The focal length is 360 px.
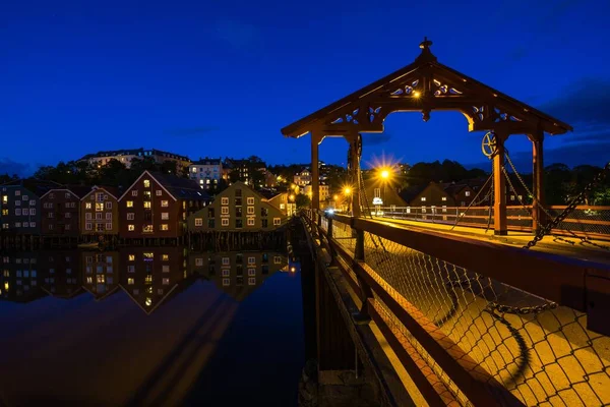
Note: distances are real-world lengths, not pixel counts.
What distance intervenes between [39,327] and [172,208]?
37055 millimetres

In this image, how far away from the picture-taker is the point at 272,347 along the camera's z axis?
56.0 ft

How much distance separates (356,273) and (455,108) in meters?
7.45

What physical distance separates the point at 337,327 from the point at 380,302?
4.62m

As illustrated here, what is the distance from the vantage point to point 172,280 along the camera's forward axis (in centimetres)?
3144

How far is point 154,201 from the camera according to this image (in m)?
56.1

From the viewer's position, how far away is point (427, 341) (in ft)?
6.96

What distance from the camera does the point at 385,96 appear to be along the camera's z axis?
32.2 ft

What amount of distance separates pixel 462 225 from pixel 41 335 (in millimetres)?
21315

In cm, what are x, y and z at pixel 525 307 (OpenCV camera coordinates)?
(253, 120, 418)

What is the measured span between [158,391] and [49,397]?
12.6 ft

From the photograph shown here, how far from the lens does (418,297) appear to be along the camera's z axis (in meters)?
4.89

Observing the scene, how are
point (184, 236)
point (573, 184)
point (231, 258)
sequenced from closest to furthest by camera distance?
point (573, 184) < point (231, 258) < point (184, 236)

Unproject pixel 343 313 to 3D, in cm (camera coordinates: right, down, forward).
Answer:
(53, 154, 505)

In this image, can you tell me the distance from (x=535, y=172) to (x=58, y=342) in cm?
2152

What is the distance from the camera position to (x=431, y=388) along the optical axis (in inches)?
83.7

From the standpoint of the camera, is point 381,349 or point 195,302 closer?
point 381,349

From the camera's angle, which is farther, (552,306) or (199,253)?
(199,253)

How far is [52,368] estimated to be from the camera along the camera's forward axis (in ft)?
49.1

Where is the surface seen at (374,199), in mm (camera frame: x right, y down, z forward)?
(6510, -333, 33906)

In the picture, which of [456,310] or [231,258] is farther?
[231,258]

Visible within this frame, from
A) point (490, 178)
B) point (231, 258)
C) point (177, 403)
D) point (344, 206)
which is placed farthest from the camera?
point (231, 258)

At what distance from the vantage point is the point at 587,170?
31359 millimetres
